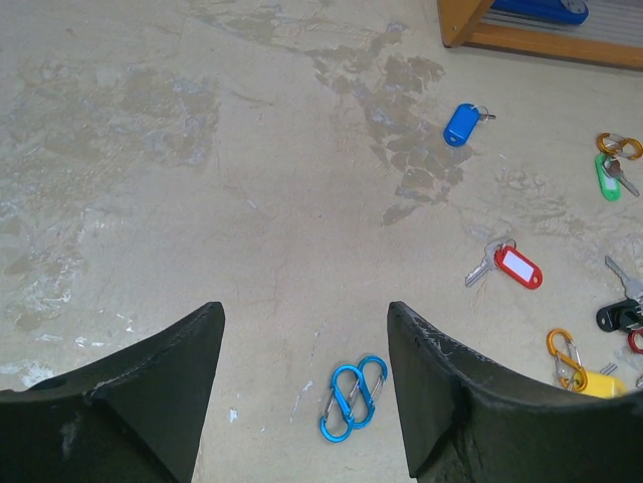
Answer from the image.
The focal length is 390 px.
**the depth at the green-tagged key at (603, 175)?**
Approximately 379 millimeters

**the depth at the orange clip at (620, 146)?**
Approximately 393 millimeters

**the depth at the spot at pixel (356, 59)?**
Approximately 353 millimeters

